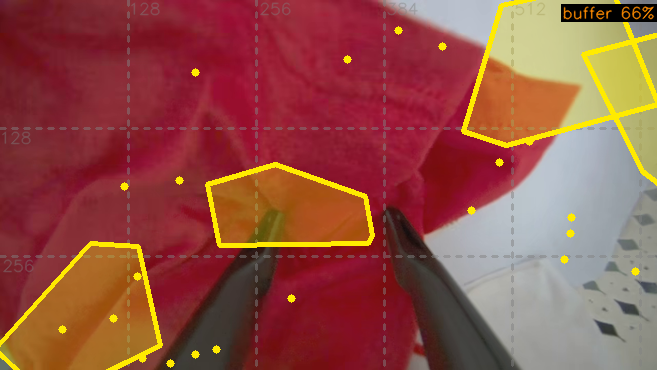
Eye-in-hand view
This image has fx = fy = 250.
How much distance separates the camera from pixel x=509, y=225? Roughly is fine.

It's 9 inches away.

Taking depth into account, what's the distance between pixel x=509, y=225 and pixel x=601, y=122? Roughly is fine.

About 5 inches apart.

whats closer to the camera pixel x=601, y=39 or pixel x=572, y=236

Pixel x=601, y=39 is the nearer one.

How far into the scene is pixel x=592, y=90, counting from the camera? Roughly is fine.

It's roughly 8 inches from the lens.

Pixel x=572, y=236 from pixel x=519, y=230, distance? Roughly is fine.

Roughly 3 inches in a straight line.

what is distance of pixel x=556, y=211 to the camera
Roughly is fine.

10 inches, roughly.

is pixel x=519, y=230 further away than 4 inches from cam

yes

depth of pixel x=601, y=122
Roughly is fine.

About 9 inches from the camera.

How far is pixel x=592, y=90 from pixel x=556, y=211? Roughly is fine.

roughly 4 inches

